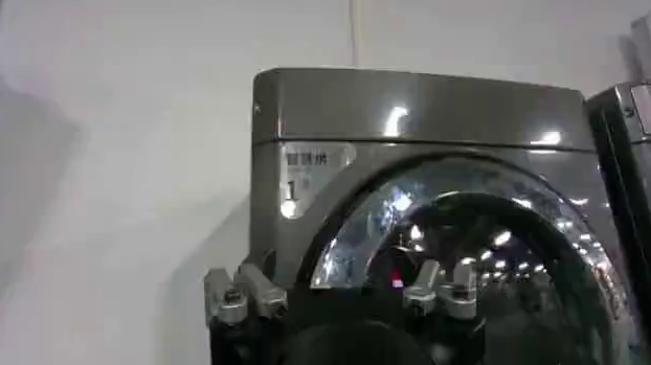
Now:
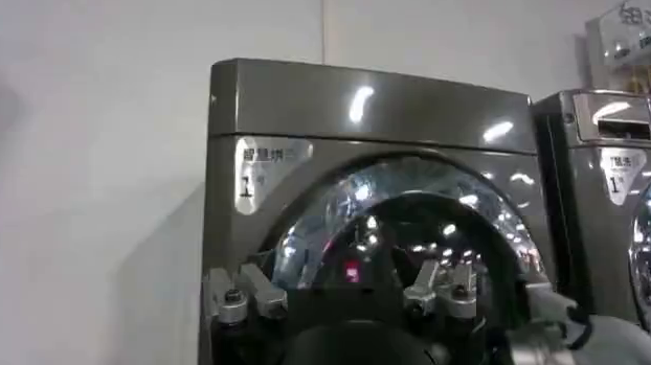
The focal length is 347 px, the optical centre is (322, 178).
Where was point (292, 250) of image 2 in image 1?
[338, 256]
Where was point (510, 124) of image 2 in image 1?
[562, 122]
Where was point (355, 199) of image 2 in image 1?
[401, 200]
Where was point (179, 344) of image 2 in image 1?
hidden
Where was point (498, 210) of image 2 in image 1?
[558, 211]
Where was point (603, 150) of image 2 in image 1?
out of view
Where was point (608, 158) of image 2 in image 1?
out of view
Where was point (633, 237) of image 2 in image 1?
out of view
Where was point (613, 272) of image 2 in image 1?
out of view
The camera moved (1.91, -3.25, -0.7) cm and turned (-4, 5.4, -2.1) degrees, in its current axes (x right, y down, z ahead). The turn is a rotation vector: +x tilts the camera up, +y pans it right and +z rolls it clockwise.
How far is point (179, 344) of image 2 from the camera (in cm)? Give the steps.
Same point in image 1: hidden, so can't triangulate
Depth: about 110.6 cm
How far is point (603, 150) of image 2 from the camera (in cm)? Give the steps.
Same point in image 1: out of view, so can't triangulate
Depth: about 73.0 cm
